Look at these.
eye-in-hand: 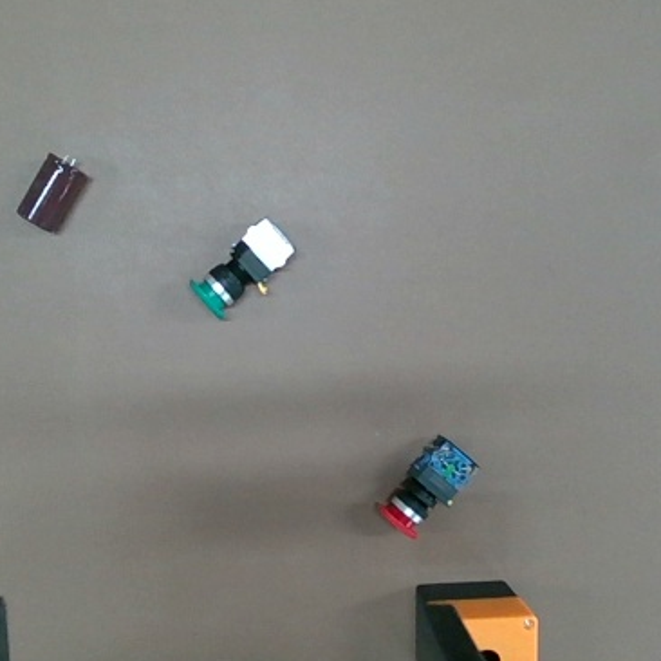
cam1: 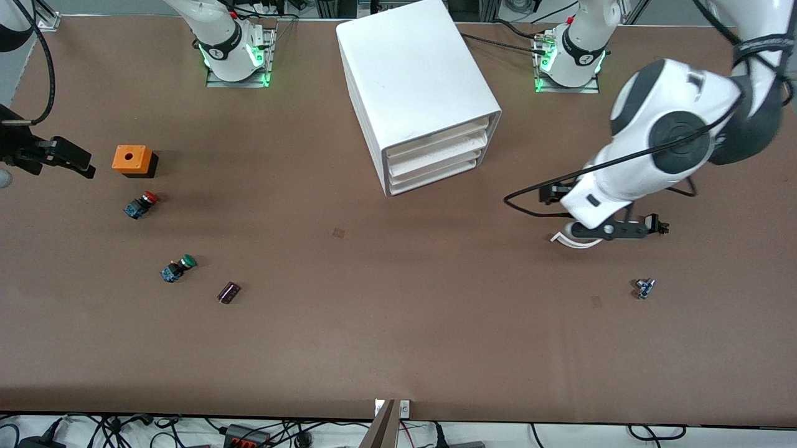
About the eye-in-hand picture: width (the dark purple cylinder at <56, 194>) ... 3.3 cm
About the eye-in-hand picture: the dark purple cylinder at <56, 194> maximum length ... 5.3 cm
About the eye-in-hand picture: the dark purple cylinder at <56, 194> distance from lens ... 51.0 cm
